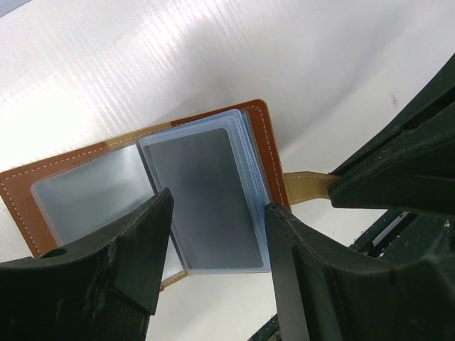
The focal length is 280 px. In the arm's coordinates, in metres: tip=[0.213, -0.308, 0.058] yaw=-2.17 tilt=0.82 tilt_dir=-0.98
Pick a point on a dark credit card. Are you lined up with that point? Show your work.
Dark credit card: pixel (202, 192)
Where the gripper would land, going straight down: (212, 205)
Gap right in the image ≈ -0.005 m
Gap up in the image ≈ 0.007 m
Image right, in the arm's axes = (cos(yaw), sin(yaw)) = (cos(-2.17), sin(-2.17)) = (-0.564, -0.826)
Image up, in the arm's axes = (-sin(yaw), cos(yaw)) = (0.826, -0.564)
Move = gap right * image right + gap up * image up = -0.005 * (-0.564, -0.826) + 0.007 * (0.826, -0.564) = (0.009, 0.000) m
Target = tip + move = (0.213, -0.308) + (0.009, 0.000) = (0.222, -0.308) m
Length of the move = sqrt(0.009^2 + 0.000^2) = 0.009 m
Lined up (within 0.02 m)? 0.009 < 0.02, so yes
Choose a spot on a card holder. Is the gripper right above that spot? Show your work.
Card holder: pixel (142, 170)
Where the gripper would land, going straight down: (212, 205)
Gap right in the image ≈ -0.035 m
Gap up in the image ≈ 0.018 m
Image right, in the arm's axes = (cos(yaw), sin(yaw)) = (cos(-2.17), sin(-2.17)) = (-0.564, -0.826)
Image up, in the arm's axes = (-sin(yaw), cos(yaw)) = (0.826, -0.564)
Move = gap right * image right + gap up * image up = -0.035 * (-0.564, -0.826) + 0.018 * (0.826, -0.564) = (0.035, 0.019) m
Target = tip + move = (0.213, -0.308) + (0.035, 0.019) = (0.248, -0.289) m
Length of the move = sqrt(0.035^2 + 0.019^2) = 0.040 m
Lined up (within 0.02 m)? 0.040 >= 0.02, so no
